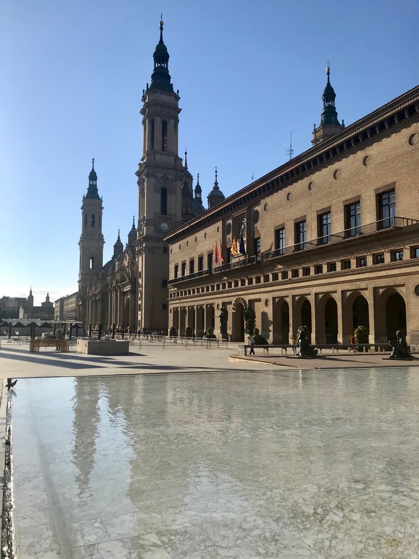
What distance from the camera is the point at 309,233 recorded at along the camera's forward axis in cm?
4025

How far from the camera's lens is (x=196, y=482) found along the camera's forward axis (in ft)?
15.9

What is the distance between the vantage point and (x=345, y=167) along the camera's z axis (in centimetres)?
3628

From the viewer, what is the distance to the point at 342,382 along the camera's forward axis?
14.3 metres

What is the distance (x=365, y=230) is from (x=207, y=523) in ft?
106

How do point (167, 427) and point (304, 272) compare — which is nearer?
point (167, 427)

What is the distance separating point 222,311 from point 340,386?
4121 cm

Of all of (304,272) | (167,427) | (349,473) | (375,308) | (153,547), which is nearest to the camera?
(153,547)

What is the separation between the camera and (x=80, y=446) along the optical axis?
6301 millimetres

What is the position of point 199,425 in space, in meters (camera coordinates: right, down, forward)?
(-0.17, 2.42, 7.71)

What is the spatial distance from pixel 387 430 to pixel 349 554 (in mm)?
4322

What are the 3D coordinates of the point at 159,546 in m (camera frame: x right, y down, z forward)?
(-0.37, 1.97, 3.43)

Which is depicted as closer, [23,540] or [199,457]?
[23,540]

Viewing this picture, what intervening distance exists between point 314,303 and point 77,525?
3653cm

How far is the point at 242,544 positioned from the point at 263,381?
11.3 m

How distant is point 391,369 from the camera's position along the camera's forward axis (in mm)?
19422

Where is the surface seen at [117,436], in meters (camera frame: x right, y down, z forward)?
(-1.37, 2.33, 6.91)

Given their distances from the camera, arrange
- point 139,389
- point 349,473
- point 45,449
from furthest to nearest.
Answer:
point 139,389
point 45,449
point 349,473

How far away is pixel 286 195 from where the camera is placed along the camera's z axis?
145 feet

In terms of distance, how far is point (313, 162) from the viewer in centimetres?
3972

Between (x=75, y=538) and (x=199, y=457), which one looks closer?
(x=75, y=538)

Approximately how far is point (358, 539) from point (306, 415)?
507cm

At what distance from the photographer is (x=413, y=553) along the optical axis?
11.0 feet
